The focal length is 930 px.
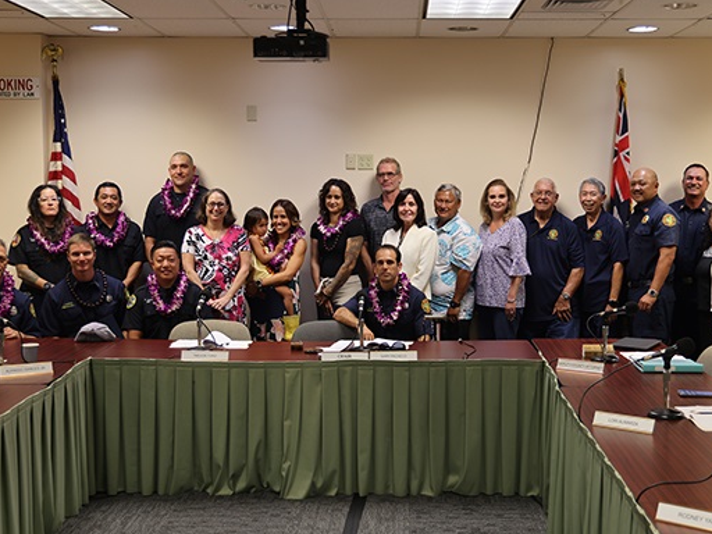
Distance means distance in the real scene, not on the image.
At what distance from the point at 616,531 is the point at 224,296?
3.78 m

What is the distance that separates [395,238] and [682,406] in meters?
3.11

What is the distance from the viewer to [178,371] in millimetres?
4602

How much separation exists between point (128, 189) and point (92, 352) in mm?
2943

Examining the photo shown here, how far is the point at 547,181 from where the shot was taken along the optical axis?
659 cm

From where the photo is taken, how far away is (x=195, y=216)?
7073 millimetres

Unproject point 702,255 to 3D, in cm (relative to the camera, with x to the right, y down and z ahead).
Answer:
(244, -8, 645)

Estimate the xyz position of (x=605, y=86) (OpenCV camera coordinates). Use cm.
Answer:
(198, -143, 730)

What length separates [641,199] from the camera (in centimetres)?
658

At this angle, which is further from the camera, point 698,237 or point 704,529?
point 698,237

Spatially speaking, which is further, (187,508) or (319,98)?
(319,98)

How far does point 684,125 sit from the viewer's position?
728 cm

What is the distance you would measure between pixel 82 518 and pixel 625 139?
4.86 metres

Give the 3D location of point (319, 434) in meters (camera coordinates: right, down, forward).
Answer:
(-0.18, 0.83, 4.60)

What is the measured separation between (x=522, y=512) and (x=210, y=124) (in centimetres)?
429

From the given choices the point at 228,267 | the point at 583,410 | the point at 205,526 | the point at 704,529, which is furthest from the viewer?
the point at 228,267

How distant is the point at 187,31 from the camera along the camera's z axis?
708 centimetres

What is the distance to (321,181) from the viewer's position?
7.46 metres

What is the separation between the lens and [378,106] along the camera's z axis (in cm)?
742

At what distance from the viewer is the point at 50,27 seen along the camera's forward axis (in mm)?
6979

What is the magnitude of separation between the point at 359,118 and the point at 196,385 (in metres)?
3.42

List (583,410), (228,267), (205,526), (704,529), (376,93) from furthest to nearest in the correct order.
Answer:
(376,93) > (228,267) > (205,526) > (583,410) > (704,529)

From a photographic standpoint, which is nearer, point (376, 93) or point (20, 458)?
point (20, 458)
